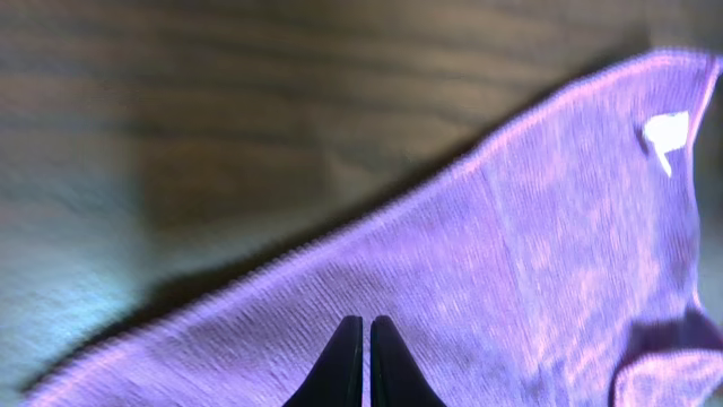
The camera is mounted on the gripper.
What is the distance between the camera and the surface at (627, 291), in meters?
Approximately 0.211 meters.
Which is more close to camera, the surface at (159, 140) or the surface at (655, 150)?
The nearer one is the surface at (159, 140).
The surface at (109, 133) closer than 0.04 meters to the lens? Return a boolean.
false
